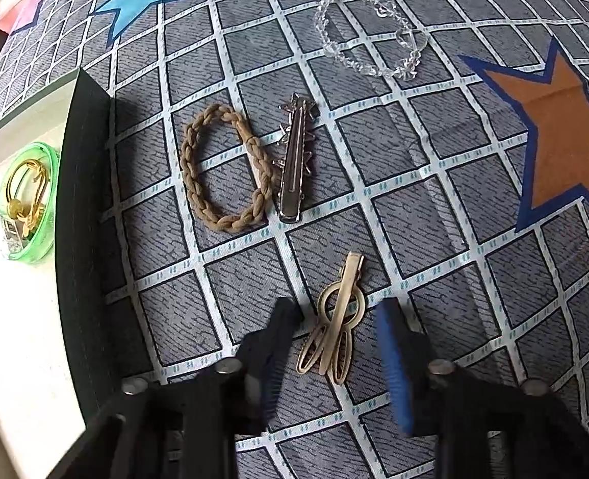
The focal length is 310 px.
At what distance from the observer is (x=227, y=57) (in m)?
0.157

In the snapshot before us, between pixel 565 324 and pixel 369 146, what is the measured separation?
137 mm

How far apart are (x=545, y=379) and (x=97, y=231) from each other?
0.243 meters

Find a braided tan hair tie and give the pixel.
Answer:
(223, 168)

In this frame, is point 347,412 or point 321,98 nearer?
point 347,412

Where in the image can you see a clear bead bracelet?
(368, 30)

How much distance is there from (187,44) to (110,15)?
12.1cm

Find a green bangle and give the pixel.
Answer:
[28,204]

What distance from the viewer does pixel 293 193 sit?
0.131 m

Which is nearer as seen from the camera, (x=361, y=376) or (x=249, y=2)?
(x=361, y=376)

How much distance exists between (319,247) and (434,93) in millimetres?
100

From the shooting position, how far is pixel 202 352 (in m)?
0.132

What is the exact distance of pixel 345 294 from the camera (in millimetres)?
126

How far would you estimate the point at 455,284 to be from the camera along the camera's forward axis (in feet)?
0.403

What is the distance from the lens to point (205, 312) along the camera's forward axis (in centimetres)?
13.5

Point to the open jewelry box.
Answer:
(1, 295)

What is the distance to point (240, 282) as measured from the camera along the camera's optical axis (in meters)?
0.136

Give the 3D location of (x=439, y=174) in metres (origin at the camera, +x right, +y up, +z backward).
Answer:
(0.066, 0.030, -0.131)

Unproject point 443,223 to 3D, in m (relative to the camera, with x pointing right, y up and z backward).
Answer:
(0.067, 0.007, -0.130)

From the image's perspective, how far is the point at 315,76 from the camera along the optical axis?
5.83 inches

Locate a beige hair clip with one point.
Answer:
(335, 321)

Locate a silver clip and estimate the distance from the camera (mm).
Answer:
[293,158], 135 mm

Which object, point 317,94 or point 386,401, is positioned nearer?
point 386,401
